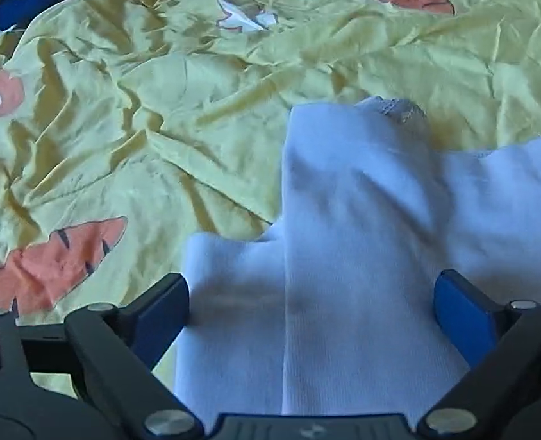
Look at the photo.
**How far off is the yellow carrot-print bedspread seen at [163, 74] from whoever took this picture (millimeters)? A rough figure will do.**
The yellow carrot-print bedspread seen at [163, 74] sits about 318 mm away.

**In this picture, how far from the camera is the spot at [427, 367] (millimeters)? A rough figure will do.**
Somewhere near 138 mm.

**How far is the white garment seen at [540, 202] located from the yellow carrot-print bedspread seen at [163, 74] (millimeters)? A rough figure will do.**
252 mm

